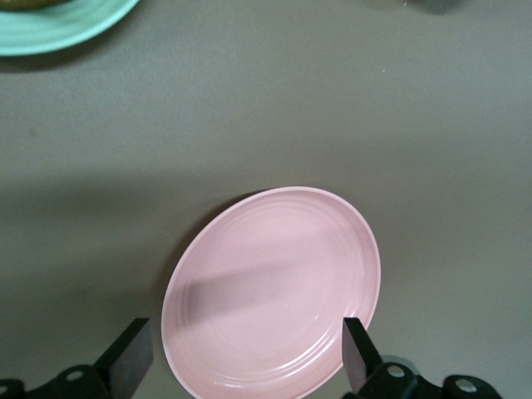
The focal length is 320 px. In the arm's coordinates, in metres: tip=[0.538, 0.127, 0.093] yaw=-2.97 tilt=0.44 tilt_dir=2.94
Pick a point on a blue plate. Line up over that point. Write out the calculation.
Blue plate: at (58, 27)
Spot straight below the gripper: (206, 258)
Offset right in the image ≈ -0.074 m
Offset up in the image ≈ 0.156 m
Image right, in the arm's axes = (cos(yaw), sin(yaw)) = (cos(-2.97), sin(-2.97)) = (-0.985, -0.171)
Image up, in the arm's axes = (-sin(yaw), cos(yaw)) = (0.171, -0.985)
Move = offset right · image right + offset up · image up = -0.074 · (-0.985, -0.171) + 0.156 · (0.171, -0.985) = (0.100, -0.141) m
Target = tip + move = (0.538, 0.127) + (0.100, -0.141) = (0.638, -0.014) m
Length of the move = √(0.100² + (-0.141)²) = 0.173 m
Lined up already (within 0.02 m)? 0.173 ≥ 0.02, so no
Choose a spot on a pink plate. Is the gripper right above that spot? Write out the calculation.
Pink plate: at (264, 286)
Spot straight below the gripper: (206, 258)
Offset right in the image ≈ 0.049 m
Offset up in the image ≈ -0.038 m
Image right, in the arm's axes = (cos(yaw), sin(yaw)) = (cos(-2.97), sin(-2.97)) = (-0.985, -0.171)
Image up, in the arm's axes = (-sin(yaw), cos(yaw)) = (0.171, -0.985)
Move = offset right · image right + offset up · image up = 0.049 · (-0.985, -0.171) + (-0.038) · (0.171, -0.985) = (-0.055, 0.029) m
Target = tip + move = (0.538, 0.127) + (-0.055, 0.029) = (0.483, 0.156) m
Length of the move = √((-0.055)² + 0.029²) = 0.062 m
Lined up (within 0.02 m)? 0.062 ≥ 0.02, so no
